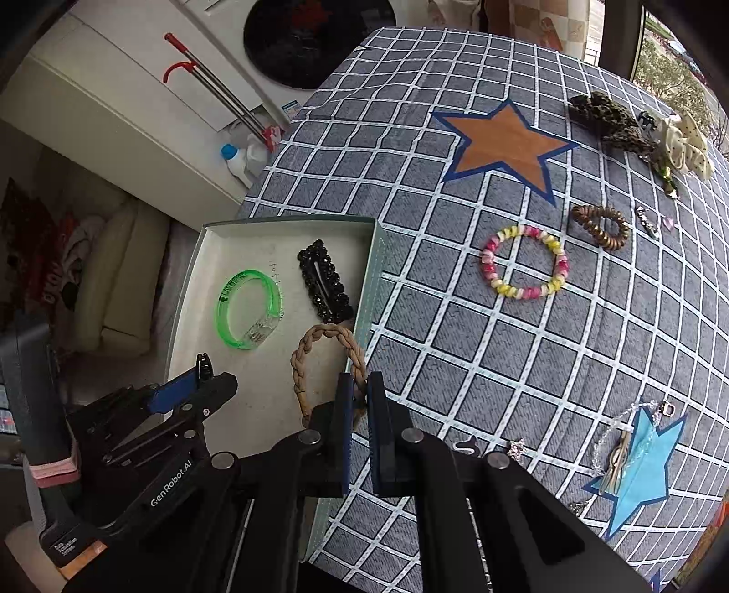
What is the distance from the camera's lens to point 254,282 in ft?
0.890

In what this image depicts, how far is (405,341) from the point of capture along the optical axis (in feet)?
0.700

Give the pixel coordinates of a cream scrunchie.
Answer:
(688,146)

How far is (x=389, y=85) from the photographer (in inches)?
10.89

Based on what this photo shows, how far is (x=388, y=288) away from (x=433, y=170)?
4.90 inches

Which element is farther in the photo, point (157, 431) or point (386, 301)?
point (386, 301)

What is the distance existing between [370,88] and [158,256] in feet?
4.124

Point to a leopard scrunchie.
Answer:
(606, 119)

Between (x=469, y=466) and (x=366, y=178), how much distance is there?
26.2cm

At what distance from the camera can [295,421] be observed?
0.740 ft

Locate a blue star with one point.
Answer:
(634, 461)

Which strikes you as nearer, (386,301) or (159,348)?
(386,301)

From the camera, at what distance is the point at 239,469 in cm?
6.1

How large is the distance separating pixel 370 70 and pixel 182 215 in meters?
0.955

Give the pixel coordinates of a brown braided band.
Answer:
(331,365)

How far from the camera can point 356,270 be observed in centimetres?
23.6

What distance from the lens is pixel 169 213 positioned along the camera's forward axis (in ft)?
2.934

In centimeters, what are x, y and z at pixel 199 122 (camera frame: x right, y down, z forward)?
(-61.7, -73.8, 78.3)

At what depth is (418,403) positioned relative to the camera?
0.200 metres

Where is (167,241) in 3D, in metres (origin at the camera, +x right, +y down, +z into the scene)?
(-1.008, -0.372, 1.212)

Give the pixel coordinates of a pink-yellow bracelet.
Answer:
[524, 262]

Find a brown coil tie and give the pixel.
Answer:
(602,226)

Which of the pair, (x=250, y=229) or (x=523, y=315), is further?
(x=250, y=229)
